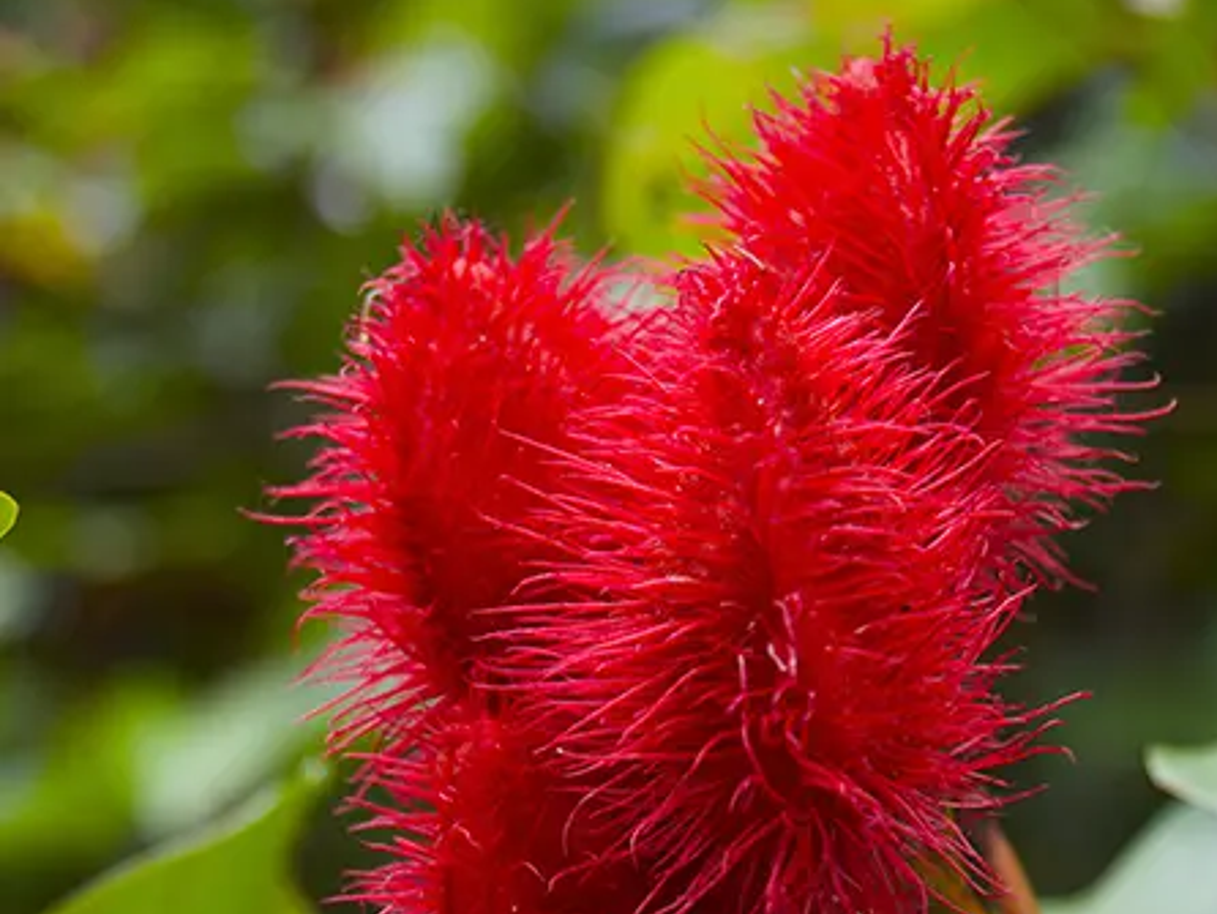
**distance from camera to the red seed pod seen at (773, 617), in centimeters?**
19.9 cm

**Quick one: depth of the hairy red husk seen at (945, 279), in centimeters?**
21.5 cm

